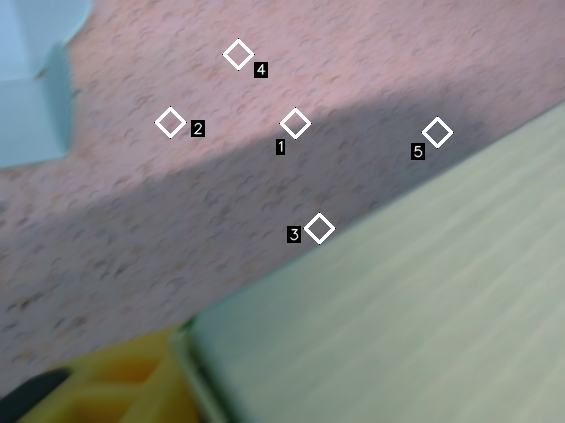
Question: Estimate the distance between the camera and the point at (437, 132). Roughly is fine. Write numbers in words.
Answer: two hundred ten millimetres

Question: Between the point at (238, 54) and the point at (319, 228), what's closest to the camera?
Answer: the point at (319, 228)

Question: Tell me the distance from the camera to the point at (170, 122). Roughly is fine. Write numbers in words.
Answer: one hundred sixty-five millimetres

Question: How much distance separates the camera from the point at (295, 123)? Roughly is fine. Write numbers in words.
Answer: one hundred eighty-four millimetres

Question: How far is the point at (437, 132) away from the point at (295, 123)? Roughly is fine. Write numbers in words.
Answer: ninety-two millimetres

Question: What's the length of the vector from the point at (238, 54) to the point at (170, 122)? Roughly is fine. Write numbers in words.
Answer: sixty-three millimetres

